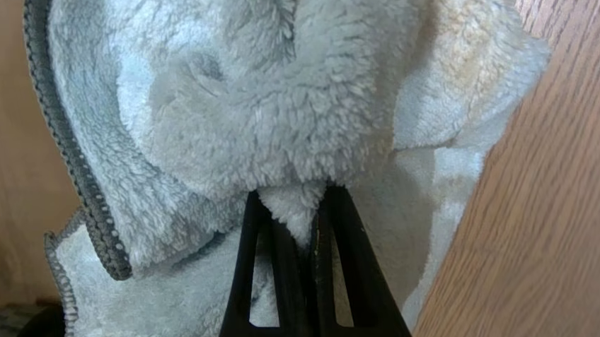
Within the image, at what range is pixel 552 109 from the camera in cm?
38.4

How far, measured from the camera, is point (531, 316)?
461 mm

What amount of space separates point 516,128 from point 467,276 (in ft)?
0.484

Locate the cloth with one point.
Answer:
(244, 85)

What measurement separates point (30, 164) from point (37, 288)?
0.532 ft

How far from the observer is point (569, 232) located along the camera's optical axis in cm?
42.4

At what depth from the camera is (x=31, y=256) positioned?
48.3 cm

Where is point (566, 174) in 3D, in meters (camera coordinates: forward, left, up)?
(0.403, -0.222, -0.005)

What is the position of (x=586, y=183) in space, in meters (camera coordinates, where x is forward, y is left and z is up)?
(0.406, -0.241, -0.013)

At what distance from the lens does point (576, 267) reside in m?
0.437

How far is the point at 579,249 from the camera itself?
430mm

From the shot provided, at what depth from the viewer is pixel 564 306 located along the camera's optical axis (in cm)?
45.5

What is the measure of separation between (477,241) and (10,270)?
507 millimetres

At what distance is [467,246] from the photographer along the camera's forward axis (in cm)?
43.3

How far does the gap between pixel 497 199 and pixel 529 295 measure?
4.45 inches
